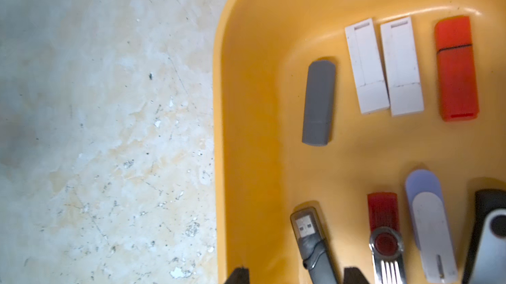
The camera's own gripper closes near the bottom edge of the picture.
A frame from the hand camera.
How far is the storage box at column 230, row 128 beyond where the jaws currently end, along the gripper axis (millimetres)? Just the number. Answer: 51
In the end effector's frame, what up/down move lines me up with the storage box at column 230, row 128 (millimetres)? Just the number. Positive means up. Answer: 44
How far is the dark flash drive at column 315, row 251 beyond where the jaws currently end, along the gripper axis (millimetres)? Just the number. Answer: 45
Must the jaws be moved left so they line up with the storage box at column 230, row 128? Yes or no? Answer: Yes
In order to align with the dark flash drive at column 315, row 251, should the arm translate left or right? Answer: right
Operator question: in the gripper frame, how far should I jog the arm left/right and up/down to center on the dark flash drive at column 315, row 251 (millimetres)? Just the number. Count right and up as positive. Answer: [18, -34]
